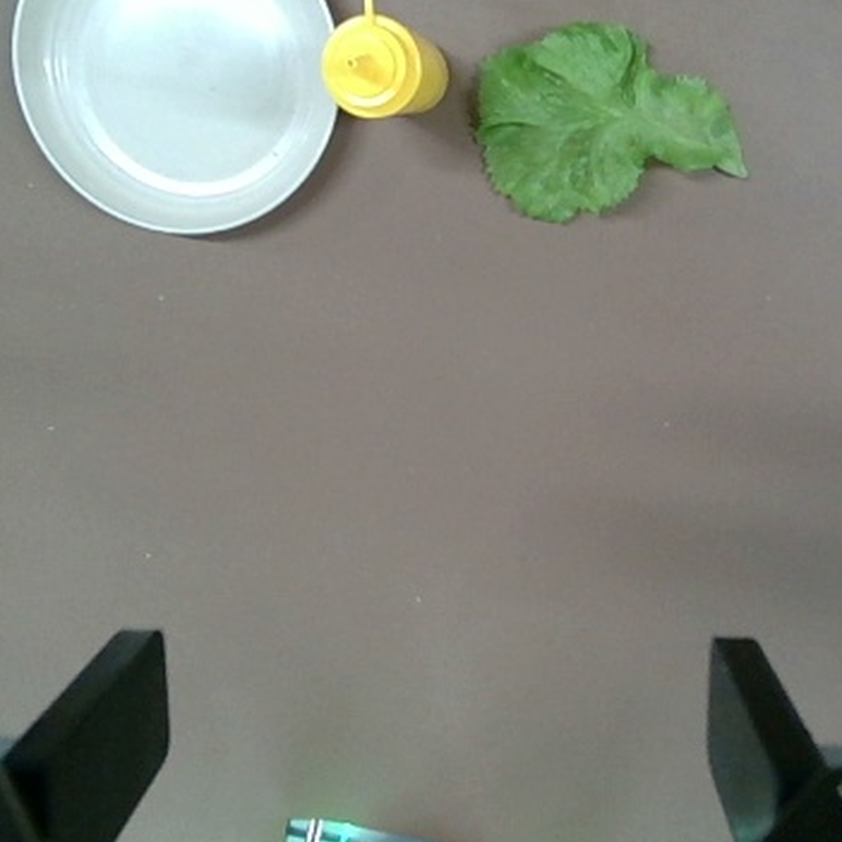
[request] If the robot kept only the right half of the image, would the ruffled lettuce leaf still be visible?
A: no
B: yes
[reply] B: yes
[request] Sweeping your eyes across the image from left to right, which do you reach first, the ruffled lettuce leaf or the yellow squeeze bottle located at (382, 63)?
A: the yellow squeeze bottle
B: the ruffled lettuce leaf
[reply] A: the yellow squeeze bottle
